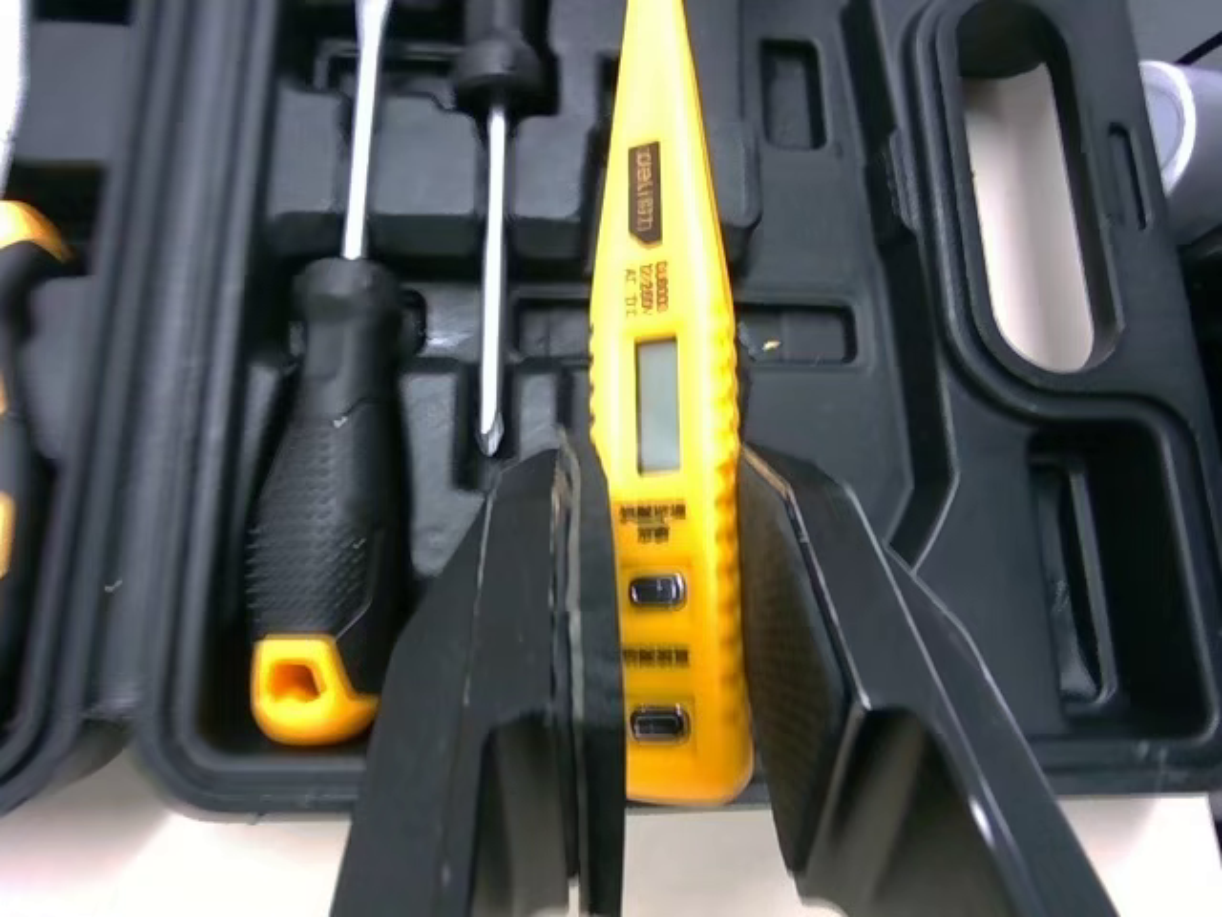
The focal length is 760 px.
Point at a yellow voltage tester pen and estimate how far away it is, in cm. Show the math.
Pixel: (659, 480)
Endpoints: (589, 406), (739, 400)
Span in the image = √((739 - 589)² + (406 - 400)²) = 150 px
True span ≈ 1.9 cm
Depth = focal length × true span / span in the image = 760 × 1.9 / 150 = 9.6 cm
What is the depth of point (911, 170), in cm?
15.6
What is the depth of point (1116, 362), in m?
0.144
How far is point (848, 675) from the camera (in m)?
0.058
